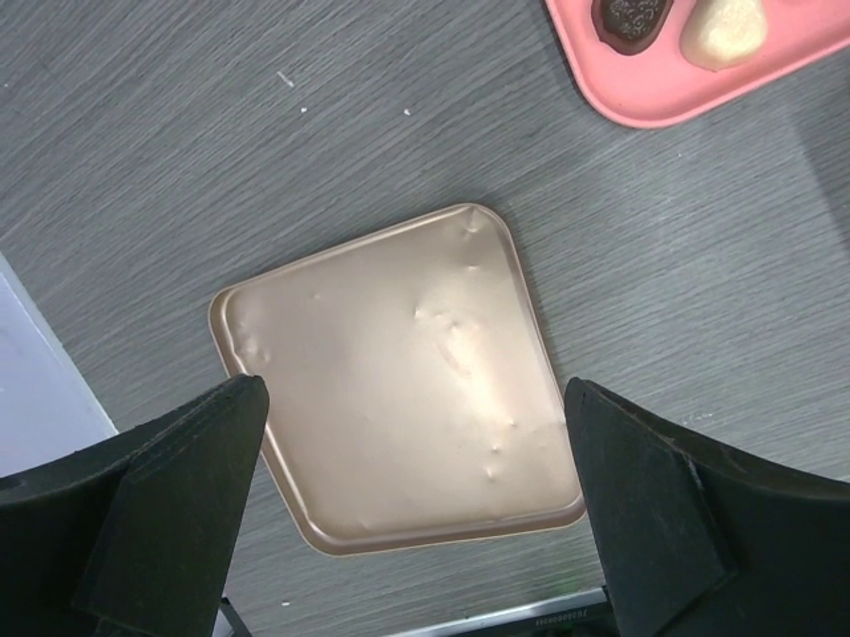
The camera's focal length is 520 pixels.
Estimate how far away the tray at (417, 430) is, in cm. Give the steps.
Real size: about 18.8 cm
Edges: (347, 244), (446, 540)
Apparent size = sqrt((446 - 347)^2 + (540 - 244)^2) = 312 px
Distance from the camera = focal length * real size / apparent size = 520 * 18.8 / 312 = 31.3 cm
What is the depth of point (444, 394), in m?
0.293
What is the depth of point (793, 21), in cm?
20.3
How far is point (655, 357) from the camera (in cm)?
25.9
